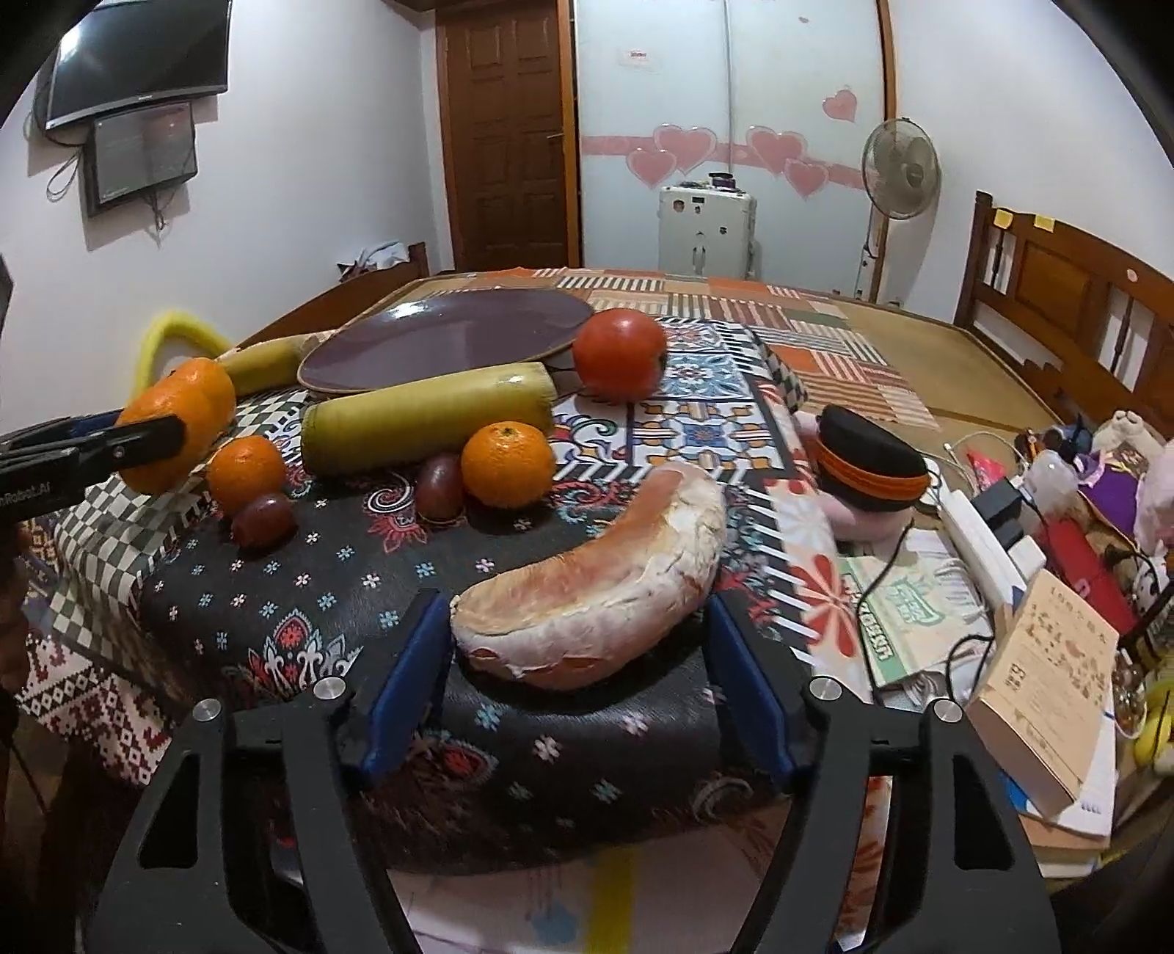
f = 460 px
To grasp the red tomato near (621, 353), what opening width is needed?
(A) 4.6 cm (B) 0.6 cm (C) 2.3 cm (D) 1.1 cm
A
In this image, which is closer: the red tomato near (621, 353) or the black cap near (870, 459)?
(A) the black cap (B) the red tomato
B
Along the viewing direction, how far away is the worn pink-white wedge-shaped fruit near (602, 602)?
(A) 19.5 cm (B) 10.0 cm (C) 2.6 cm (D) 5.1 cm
B
